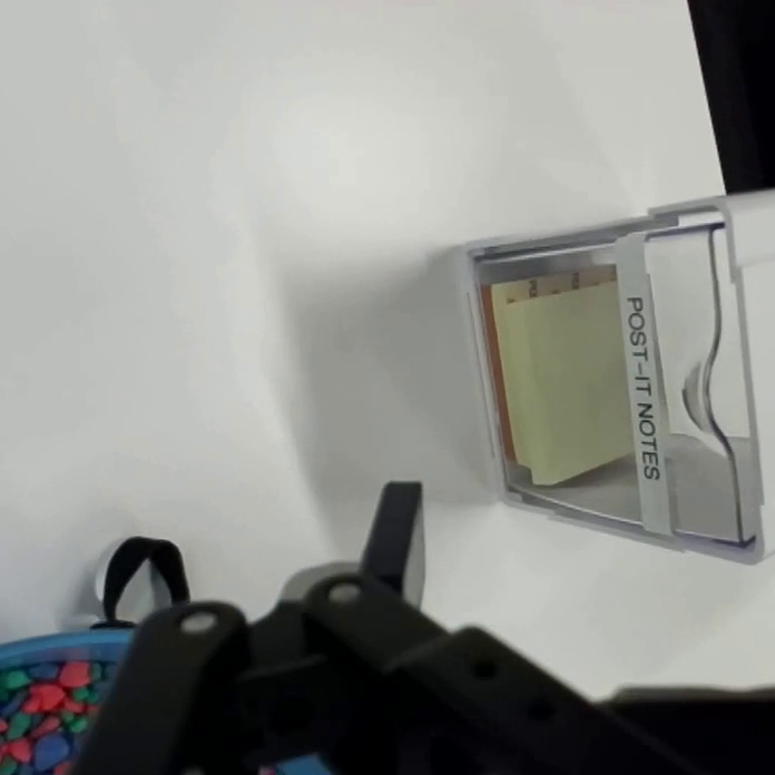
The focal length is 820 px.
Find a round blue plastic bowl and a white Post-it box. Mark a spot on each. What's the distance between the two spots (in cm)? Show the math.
Round blue plastic bowl: at (101, 644), depth ≈ 21.4 cm
White Post-it box: at (715, 388), depth ≈ 25.3 cm
Difference in the image plane ≈ 18.4 cm
Depth difference = 25.3 − 21.4 = 3.9 cm
Total distance = √(difference in the image plane² + depth difference²) = √(18.4² + 3.9²) = 18.8 cm
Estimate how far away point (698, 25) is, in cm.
157.9
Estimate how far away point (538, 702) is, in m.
0.087
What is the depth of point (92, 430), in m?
0.257
